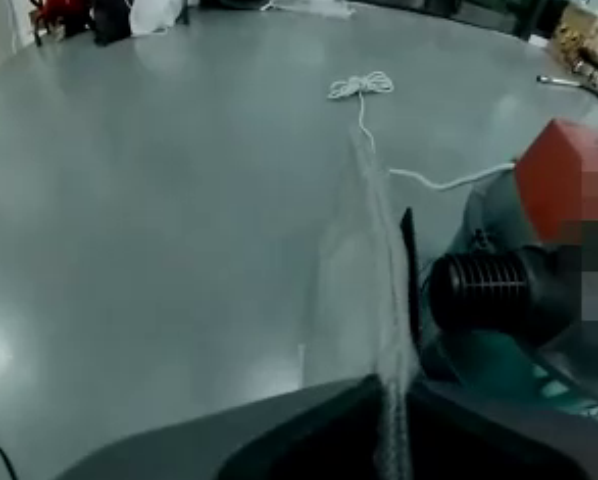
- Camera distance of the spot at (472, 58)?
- 1.41 metres
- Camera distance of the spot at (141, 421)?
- 0.46 metres
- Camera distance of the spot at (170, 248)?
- 0.67 metres
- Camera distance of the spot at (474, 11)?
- 1.85 metres
